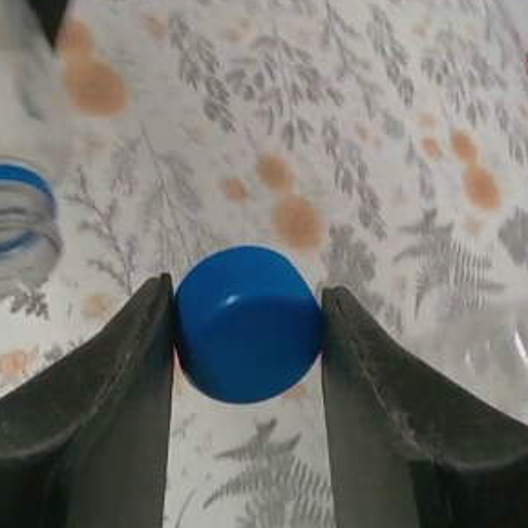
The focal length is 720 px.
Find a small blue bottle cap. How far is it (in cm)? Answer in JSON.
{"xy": [249, 313], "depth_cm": 13.8}
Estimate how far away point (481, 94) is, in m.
0.676
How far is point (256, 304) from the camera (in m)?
0.137
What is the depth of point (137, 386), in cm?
9.5
